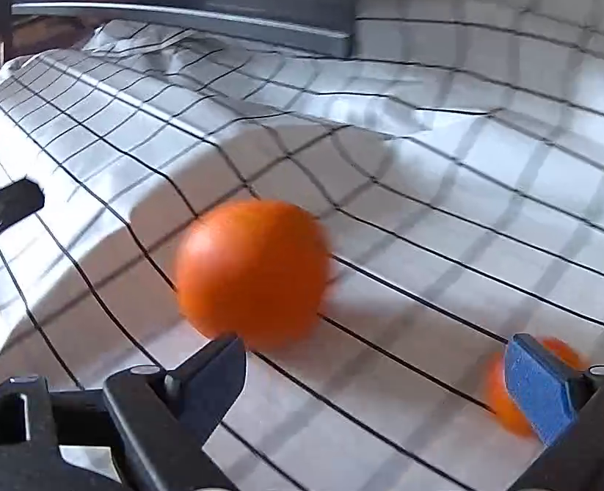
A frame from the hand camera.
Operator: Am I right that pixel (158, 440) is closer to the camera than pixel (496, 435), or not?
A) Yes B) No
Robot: A
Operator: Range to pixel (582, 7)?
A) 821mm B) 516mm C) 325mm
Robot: C
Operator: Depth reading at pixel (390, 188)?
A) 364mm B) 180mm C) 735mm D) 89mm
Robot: A
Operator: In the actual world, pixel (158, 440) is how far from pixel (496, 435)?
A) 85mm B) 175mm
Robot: B
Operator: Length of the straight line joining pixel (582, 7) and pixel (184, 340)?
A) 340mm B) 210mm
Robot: A
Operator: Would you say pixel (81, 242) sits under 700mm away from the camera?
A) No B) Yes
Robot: B
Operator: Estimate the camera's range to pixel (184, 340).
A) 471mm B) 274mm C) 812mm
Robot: B
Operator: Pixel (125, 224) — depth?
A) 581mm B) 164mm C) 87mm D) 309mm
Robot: D
